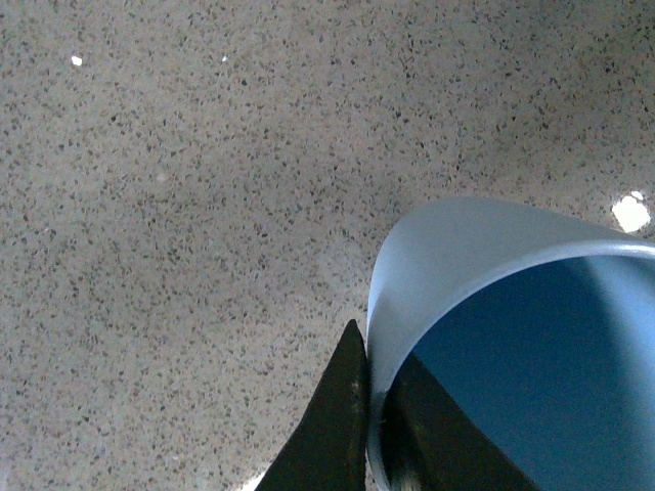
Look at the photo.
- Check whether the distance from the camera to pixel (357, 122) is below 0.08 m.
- no
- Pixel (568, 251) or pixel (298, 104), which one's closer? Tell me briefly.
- Between pixel (568, 251) and pixel (298, 104), the nearer to the camera turns out to be pixel (568, 251).
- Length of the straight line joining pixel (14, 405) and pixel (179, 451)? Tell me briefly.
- Between pixel (14, 405) and pixel (179, 451), the distance is 0.086 m.
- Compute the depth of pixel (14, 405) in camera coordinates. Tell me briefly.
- The camera sees pixel (14, 405) at a depth of 0.205 m.
